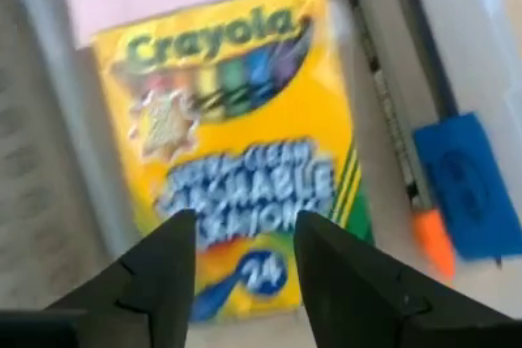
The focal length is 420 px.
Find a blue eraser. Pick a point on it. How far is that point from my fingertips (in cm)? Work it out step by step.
Where the fingertips would meet: pixel (247, 233), depth ≈ 11.0 cm
Blue eraser: pixel (467, 185), depth ≈ 14.7 cm
Ahead = object depth - fingertip depth = 14.7 - 11.0 = 3.7 cm
Right of the fingertips ≈ 8.0 cm
Down from the fingertips ≈ -1.0 cm
Distance = √(ahead² + right² + down²) = √(3.7² + 8.0² + (-1.0)²) = 8.9 cm
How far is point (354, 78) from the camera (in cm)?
15.9
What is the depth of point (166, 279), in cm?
6.9
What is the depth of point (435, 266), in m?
0.156
